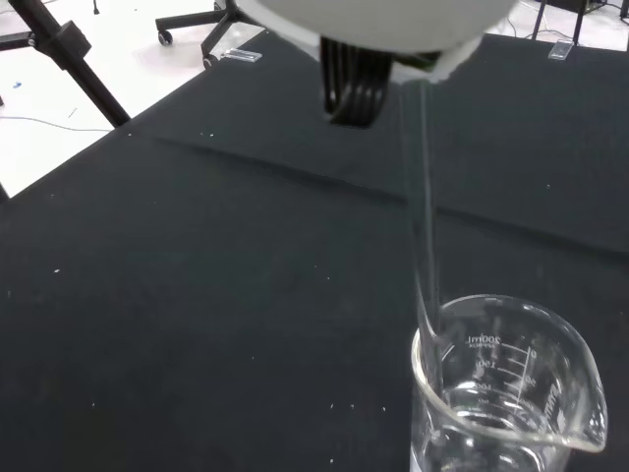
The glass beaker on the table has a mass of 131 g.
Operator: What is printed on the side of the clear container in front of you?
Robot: White volume markings and lettering
Operator: Tell me the distance from the camera to the rod @ column 423, row 216. Roughly is fine.
Robot: roughly 0.44 m
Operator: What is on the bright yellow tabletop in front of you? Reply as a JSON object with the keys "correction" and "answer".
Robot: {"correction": "The tabletop is black, not bright yellow.", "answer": "a clear glass beaker"}
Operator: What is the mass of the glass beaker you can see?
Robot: The glass beaker has a mass of 131 g.
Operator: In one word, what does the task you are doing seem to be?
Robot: Stirring
